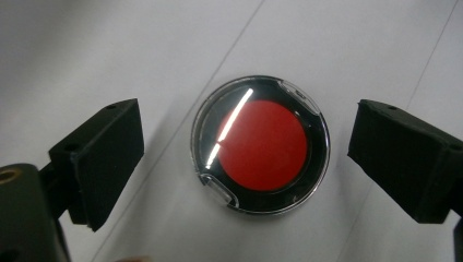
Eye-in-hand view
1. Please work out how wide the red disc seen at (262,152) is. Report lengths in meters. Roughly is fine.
~0.04 m
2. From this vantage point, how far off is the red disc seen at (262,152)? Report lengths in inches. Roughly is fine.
~4 in
